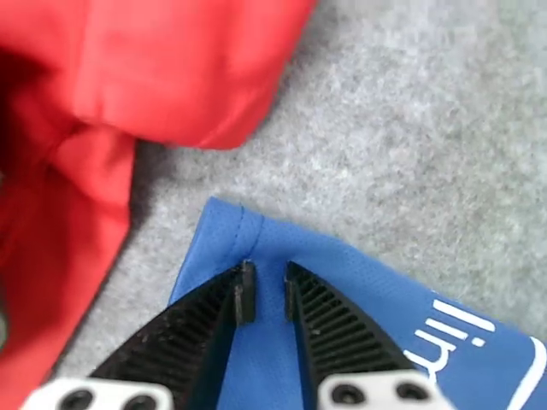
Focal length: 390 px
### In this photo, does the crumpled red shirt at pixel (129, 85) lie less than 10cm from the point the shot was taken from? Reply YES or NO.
YES.

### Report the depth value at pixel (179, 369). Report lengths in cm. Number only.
8.1

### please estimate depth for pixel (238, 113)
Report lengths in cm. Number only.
9.2

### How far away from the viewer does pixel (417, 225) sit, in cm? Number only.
12.1

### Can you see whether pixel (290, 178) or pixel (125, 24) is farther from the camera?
pixel (290, 178)

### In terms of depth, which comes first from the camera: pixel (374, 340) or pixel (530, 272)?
pixel (374, 340)

